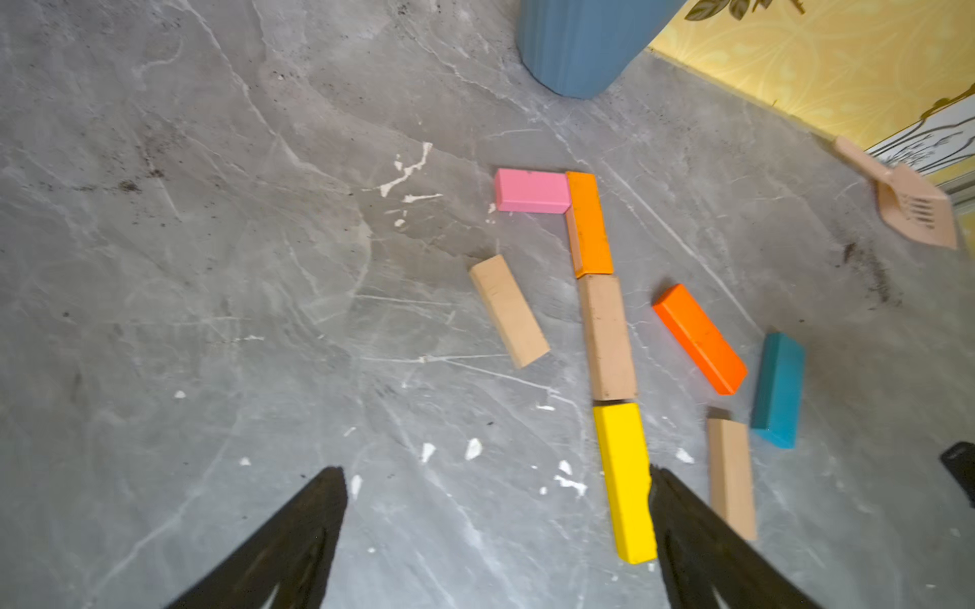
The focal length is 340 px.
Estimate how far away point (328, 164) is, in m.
0.247
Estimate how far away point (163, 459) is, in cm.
17.8
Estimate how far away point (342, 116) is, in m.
0.260
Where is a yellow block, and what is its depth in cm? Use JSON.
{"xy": [617, 419], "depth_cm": 23.9}
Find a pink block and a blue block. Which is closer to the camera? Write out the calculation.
Pink block: at (529, 191), depth: about 27.3 cm
Blue block: at (783, 356), depth: about 30.1 cm
Depths: 27.3 < 30.1
Answer: pink block
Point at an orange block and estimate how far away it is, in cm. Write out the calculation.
Location: (678, 309)
Endpoints: (665, 293), (738, 386)
Span in the image = sqrt((738 - 665)^2 + (386 - 293)^2) = 118 px
True span: about 9.2 cm
Distance from the camera = focal length * true span / span in the image = 340 * 9.2 / 118 = 26.5 cm
